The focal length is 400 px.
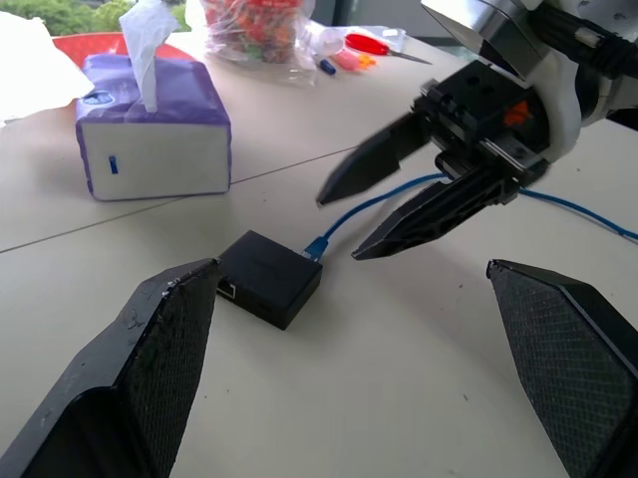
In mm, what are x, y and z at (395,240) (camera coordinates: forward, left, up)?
(178, -35, 2)

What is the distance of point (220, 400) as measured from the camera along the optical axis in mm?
171

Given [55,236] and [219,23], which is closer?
[55,236]

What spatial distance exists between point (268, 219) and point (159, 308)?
20.6 cm

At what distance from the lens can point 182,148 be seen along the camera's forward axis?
251 millimetres

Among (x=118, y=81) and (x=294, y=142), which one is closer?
(x=118, y=81)

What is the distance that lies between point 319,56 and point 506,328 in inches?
19.77

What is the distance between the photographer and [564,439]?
0.229 ft

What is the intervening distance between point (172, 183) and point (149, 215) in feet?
0.087

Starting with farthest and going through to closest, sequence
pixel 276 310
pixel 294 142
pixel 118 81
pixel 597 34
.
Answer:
1. pixel 294 142
2. pixel 118 81
3. pixel 276 310
4. pixel 597 34

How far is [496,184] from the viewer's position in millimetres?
173

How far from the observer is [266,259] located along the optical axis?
222mm

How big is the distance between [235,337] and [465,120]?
151 millimetres

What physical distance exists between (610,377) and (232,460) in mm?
137

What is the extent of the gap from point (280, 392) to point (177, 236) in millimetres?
121

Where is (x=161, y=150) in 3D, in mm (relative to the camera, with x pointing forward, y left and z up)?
(247, 98, 59)

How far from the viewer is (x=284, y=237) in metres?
0.260

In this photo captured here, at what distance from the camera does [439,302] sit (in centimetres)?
23.9

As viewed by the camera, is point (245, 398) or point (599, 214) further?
point (599, 214)

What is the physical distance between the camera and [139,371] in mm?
60

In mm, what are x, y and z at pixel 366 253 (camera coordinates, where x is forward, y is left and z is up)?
(190, -23, -4)

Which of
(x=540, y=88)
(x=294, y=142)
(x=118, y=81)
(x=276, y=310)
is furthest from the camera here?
(x=294, y=142)

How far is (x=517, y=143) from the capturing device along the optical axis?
0.170m
